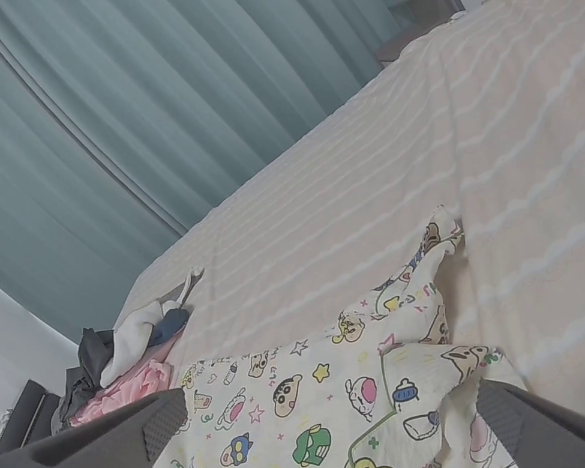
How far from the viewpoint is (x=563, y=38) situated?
28.7cm

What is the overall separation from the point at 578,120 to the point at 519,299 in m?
0.22

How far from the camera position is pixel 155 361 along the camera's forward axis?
2.104 feet

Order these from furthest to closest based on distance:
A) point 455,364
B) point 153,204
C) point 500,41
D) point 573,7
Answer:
point 153,204
point 500,41
point 573,7
point 455,364

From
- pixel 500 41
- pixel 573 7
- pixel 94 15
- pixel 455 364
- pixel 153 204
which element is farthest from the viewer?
pixel 153 204

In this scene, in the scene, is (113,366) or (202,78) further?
(202,78)

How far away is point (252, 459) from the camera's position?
0.32 meters

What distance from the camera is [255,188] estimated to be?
1.16 m

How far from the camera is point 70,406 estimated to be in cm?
53.6

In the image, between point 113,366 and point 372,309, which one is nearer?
point 372,309

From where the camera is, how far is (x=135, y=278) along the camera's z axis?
194.2 cm

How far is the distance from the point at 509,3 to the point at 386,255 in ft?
2.08

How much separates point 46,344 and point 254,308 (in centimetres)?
253.3

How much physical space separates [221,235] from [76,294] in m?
1.71

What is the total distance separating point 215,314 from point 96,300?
1.89m

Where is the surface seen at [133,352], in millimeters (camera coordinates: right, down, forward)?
(-357, 260, 632)

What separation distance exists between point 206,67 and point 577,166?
1.47m

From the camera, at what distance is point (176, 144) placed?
151.5 centimetres

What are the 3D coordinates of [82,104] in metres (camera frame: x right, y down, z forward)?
(-1.085, -0.652, 1.368)

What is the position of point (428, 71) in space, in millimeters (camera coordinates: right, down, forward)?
(305, -374, 618)

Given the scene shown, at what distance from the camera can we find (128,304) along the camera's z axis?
53.44 inches

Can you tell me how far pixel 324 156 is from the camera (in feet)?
2.86
